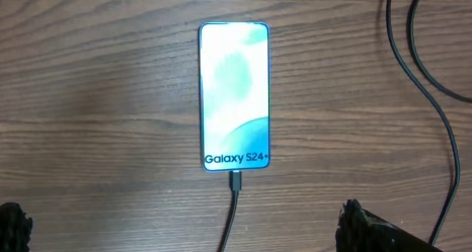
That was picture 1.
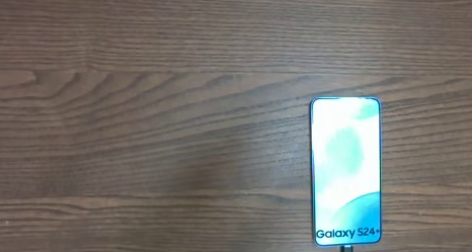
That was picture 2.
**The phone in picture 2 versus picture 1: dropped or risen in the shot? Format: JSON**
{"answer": "dropped"}

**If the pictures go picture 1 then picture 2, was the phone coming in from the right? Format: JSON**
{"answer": "no"}

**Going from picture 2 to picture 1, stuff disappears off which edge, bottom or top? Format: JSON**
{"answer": "top"}

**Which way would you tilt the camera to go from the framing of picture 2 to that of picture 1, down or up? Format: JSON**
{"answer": "down"}

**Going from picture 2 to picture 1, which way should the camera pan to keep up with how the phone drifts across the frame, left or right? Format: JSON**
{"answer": "left"}

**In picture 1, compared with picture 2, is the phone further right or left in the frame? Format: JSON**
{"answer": "left"}

